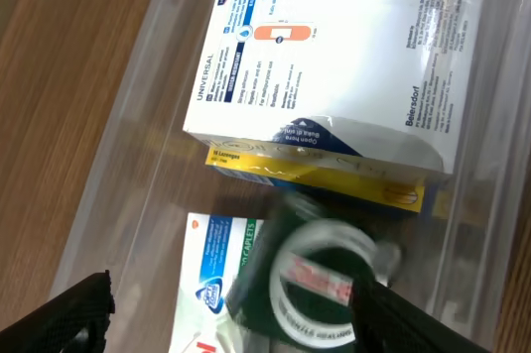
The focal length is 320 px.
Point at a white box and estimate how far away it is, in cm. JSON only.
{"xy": [332, 80], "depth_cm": 12.3}
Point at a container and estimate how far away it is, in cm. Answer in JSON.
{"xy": [151, 183], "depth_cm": 23.7}
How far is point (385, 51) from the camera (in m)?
0.119
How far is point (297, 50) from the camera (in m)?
0.130
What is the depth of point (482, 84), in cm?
17.2
